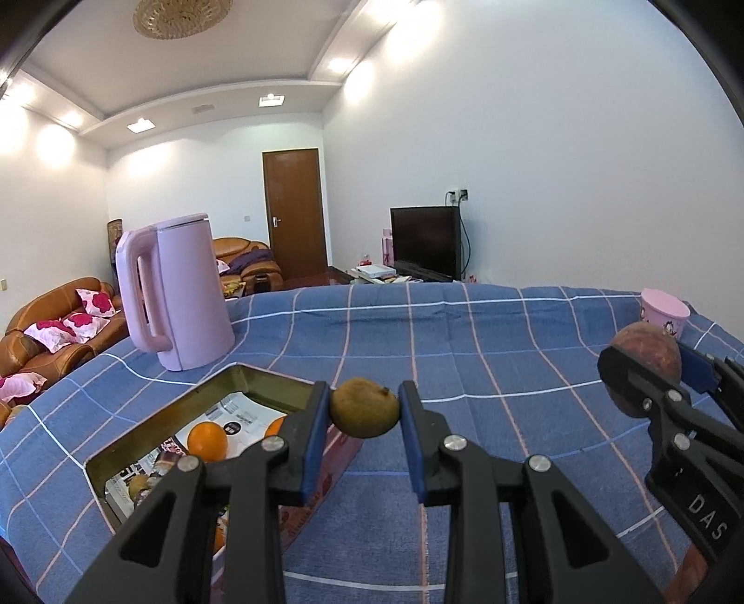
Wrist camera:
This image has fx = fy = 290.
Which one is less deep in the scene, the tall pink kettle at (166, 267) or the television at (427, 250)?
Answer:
The tall pink kettle
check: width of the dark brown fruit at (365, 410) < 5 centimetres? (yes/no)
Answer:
Yes
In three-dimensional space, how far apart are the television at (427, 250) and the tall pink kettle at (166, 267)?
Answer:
About 169.0 centimetres
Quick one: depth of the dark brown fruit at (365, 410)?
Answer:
About 10.2 centimetres
